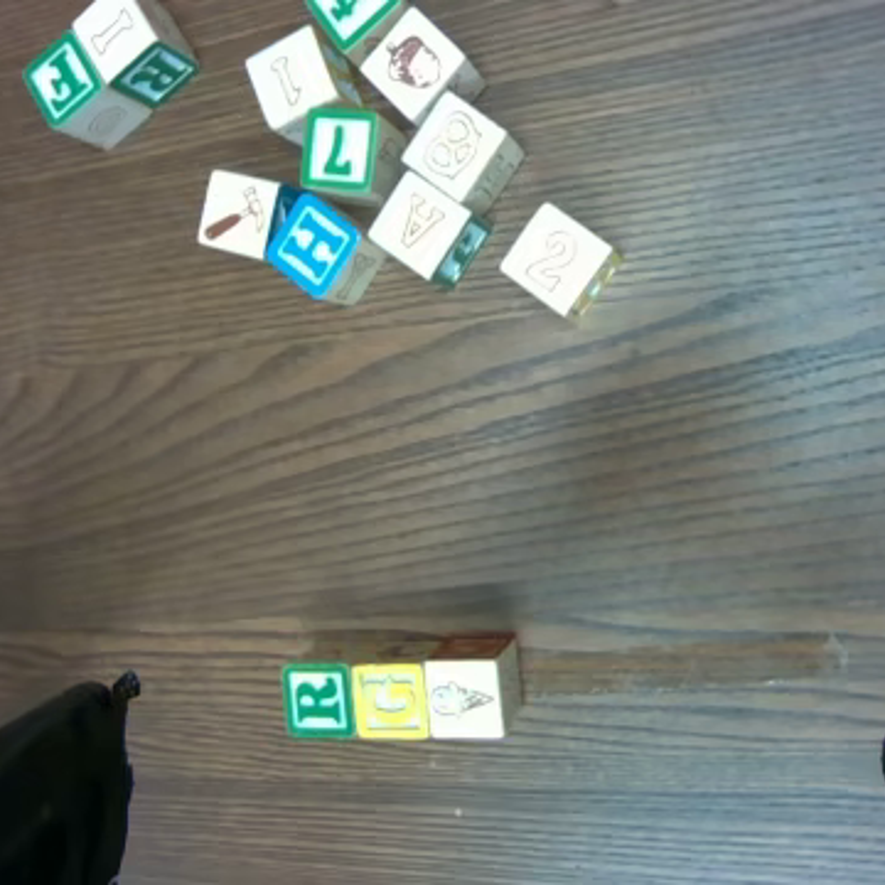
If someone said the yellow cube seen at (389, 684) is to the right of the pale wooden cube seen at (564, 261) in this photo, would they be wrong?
Yes.
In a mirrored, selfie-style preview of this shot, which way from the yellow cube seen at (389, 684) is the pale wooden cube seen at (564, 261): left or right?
Left.
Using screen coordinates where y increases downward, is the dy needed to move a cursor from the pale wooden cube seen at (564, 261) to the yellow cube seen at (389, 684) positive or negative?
Positive.
